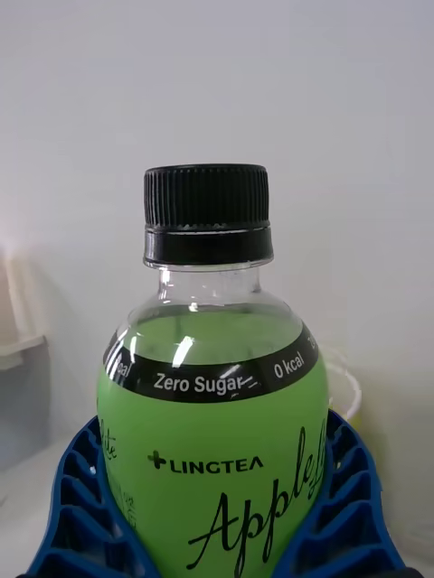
[INFO] camera depth of the point at [31, 302] (cm): 82
[INFO] the point at [85, 25] camera distance (cm): 49
[INFO] the point at [187, 69] depth (cm): 42
[INFO] the point at [388, 341] depth from viewpoint (cm): 35
[INFO] distance between the point at [85, 25] and the point at [196, 13] (cm): 20
